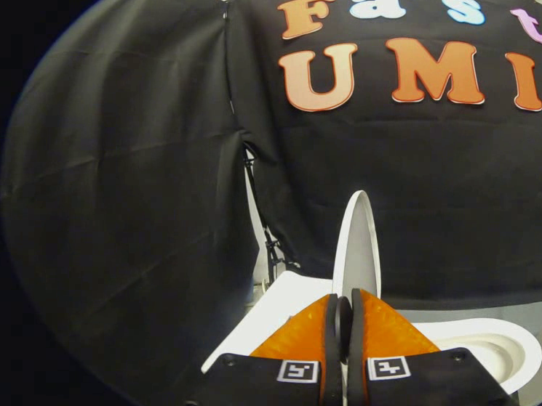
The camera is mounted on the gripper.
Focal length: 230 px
* **point column 435, row 187–point column 489, row 304 distance (centimetres):** 109.6
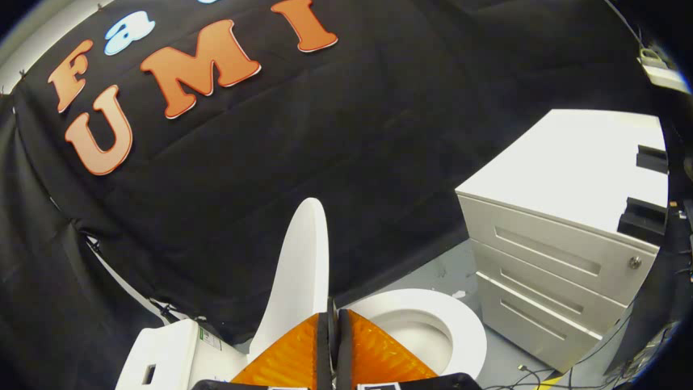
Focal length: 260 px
* **the grey floor at column 444, row 270–the white toilet at column 170, row 368 distance (centimetres):** 148.7
